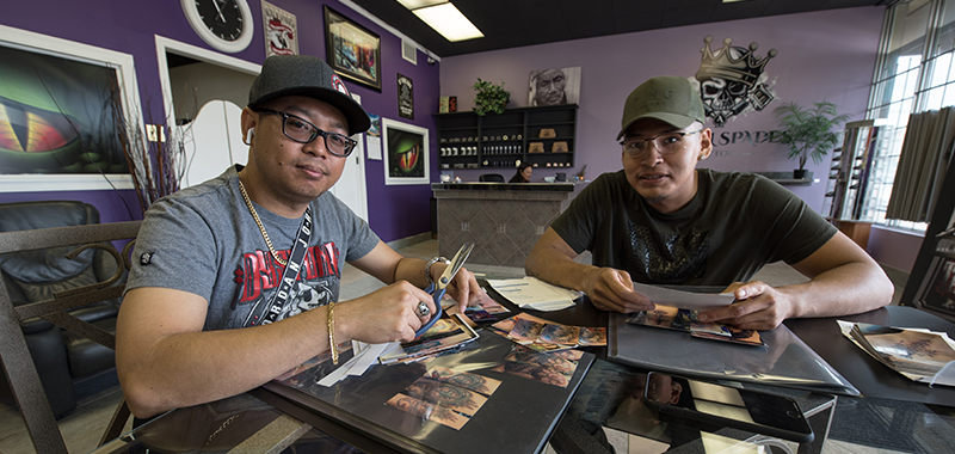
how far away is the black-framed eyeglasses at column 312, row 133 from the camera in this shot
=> 0.588m
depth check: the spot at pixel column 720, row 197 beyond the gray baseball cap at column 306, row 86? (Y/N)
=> Y
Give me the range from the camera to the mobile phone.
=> 0.410m
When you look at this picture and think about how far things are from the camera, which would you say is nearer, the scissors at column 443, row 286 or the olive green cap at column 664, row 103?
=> the scissors
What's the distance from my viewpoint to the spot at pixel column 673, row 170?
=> 0.770m
